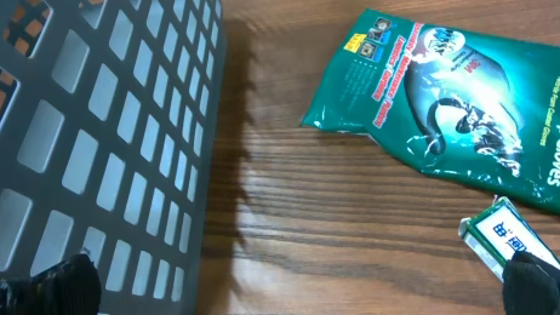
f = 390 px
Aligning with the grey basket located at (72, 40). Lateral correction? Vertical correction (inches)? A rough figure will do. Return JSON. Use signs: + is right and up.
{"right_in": -4, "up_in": 1}
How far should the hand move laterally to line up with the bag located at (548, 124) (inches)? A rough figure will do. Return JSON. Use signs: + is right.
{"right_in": 7}
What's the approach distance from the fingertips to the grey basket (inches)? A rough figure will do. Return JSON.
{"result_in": 4}
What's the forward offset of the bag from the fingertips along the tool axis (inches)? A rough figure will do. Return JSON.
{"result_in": 7}
